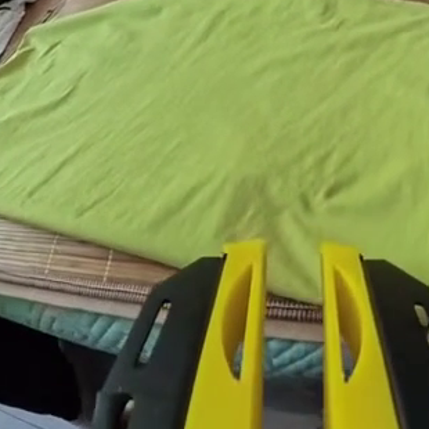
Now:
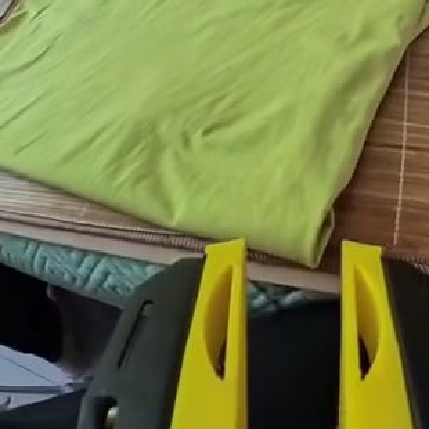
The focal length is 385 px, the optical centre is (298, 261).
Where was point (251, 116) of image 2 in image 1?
[372, 177]
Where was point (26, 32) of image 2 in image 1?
[39, 71]
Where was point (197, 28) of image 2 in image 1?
[259, 72]
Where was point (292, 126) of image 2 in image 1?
[424, 190]
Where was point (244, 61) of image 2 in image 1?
[333, 113]
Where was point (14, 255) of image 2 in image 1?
[75, 330]
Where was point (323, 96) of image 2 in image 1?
out of view
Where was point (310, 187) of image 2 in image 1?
out of view
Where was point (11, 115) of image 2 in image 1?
[52, 167]
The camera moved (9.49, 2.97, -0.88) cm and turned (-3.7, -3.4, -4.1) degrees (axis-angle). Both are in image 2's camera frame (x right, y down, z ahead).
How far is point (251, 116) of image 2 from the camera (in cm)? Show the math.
In image 1: (372, 177)
Lens distortion: too large to triangulate
Depth by eye ~ 23.8 cm
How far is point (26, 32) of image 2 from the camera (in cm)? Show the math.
In image 1: (39, 71)
Lens distortion: too large to triangulate
Depth by eye ~ 41.2 cm
